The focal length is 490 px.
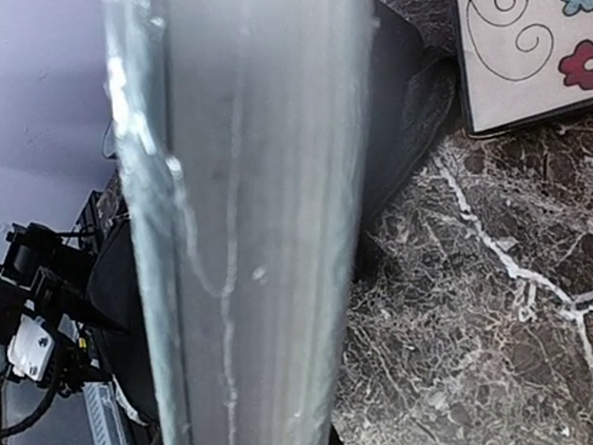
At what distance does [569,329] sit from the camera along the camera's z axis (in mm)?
221

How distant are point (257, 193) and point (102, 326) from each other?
1.382ft

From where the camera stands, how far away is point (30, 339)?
0.344 metres

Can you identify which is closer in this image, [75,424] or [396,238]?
[396,238]

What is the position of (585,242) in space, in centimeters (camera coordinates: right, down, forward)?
(15.2, 1.3, 22.8)

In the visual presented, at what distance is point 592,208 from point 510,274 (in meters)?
0.058

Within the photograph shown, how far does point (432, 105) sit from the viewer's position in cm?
31.1

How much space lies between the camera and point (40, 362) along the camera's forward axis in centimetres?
32.1

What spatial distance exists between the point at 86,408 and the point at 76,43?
1.866ft

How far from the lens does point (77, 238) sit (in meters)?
0.805

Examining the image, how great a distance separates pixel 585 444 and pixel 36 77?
2.782ft

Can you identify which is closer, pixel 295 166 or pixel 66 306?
pixel 295 166

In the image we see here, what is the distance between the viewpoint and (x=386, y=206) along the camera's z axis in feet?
1.110

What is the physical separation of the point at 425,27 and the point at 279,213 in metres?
0.365

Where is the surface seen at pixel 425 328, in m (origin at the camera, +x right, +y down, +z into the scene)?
(0.078, 0.064, 0.285)

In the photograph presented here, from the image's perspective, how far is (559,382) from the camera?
0.706 feet

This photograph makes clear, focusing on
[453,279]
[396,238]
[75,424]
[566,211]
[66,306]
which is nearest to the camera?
[566,211]

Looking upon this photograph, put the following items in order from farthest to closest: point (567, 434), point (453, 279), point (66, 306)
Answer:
1. point (66, 306)
2. point (453, 279)
3. point (567, 434)

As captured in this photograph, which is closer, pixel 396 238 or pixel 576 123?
pixel 576 123

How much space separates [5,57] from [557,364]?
2.722ft

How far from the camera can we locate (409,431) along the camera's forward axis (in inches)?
10.49

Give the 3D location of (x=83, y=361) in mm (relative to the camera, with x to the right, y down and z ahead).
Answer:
(-157, 107, 334)

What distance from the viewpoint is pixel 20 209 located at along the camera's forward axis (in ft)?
2.718
